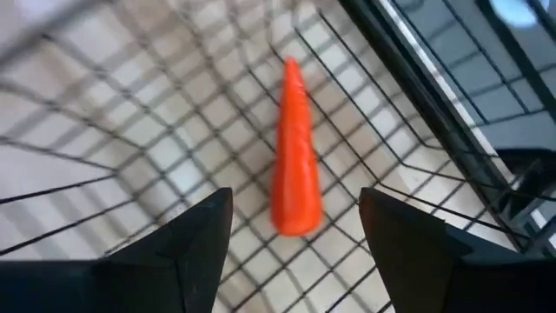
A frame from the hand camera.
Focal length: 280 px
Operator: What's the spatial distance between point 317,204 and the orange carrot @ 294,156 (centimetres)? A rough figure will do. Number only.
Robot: 4
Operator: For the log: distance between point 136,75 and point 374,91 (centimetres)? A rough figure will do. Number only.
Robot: 21
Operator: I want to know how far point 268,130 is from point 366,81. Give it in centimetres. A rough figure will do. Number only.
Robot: 10
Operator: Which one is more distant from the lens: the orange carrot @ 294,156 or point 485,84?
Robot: point 485,84
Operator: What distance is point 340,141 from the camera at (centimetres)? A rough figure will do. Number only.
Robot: 26
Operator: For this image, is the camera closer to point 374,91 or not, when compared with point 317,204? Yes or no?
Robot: No.
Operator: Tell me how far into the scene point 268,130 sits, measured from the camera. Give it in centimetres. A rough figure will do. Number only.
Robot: 25
